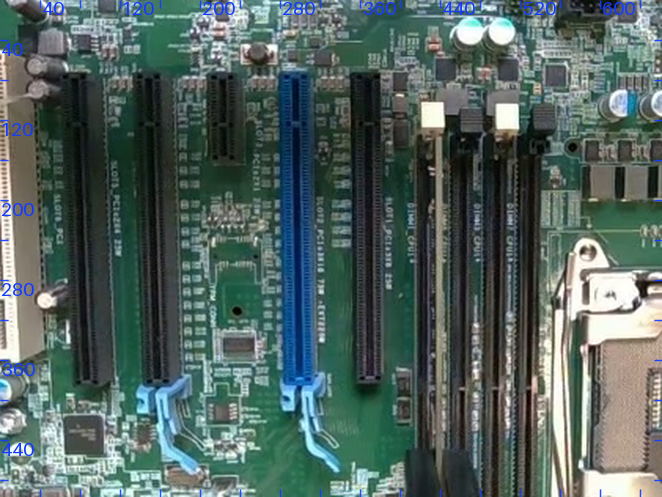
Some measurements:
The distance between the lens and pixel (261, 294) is 192 millimetres.
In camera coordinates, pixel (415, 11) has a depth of 182 millimetres.
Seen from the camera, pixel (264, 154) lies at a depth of 188 millimetres.
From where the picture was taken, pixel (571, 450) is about 189 millimetres away.
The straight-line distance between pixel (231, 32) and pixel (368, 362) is 107 millimetres.
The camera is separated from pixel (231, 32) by 186 millimetres.
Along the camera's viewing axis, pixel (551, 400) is 189 millimetres out.
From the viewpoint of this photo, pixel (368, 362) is 188 millimetres away.
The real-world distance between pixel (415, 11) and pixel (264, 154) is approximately 62 millimetres.
